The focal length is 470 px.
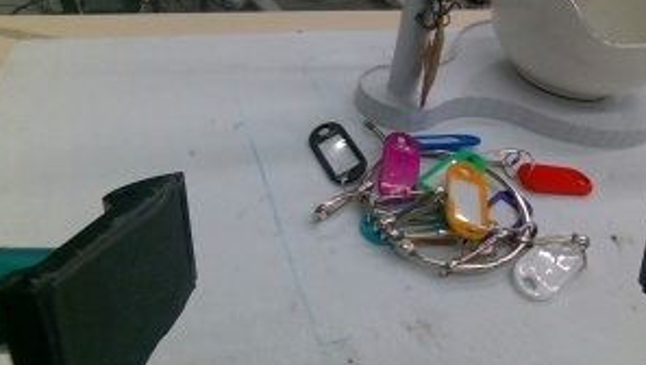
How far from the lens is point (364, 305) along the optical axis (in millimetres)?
203

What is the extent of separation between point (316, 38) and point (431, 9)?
0.455 feet

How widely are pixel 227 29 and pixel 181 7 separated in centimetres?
128.1

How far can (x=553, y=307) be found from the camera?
0.684 feet

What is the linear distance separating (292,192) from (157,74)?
0.14 meters

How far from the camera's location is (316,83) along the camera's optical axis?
32.5 centimetres

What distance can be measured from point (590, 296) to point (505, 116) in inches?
5.47

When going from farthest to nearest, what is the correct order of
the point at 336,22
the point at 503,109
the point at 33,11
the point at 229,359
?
the point at 33,11
the point at 336,22
the point at 503,109
the point at 229,359

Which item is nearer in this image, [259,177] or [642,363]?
[642,363]

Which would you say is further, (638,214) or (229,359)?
(638,214)

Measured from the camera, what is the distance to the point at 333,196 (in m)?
0.25

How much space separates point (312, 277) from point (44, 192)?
0.439ft

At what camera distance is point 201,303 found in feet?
0.65

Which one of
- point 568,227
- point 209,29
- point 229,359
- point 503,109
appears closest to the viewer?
point 229,359

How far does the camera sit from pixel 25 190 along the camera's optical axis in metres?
0.24

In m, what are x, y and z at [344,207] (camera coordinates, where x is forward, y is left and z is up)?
(0.243, -0.012, -0.013)

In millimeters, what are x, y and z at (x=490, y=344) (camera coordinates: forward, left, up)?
(193, -70, -68)

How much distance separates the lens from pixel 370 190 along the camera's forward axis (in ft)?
0.80

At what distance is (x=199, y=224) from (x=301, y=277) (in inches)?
2.20

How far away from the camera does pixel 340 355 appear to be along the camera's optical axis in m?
0.19

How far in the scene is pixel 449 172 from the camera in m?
0.24

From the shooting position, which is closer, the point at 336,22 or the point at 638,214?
the point at 638,214

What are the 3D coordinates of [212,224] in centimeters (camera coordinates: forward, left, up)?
(22.9, 5.1, -2.0)
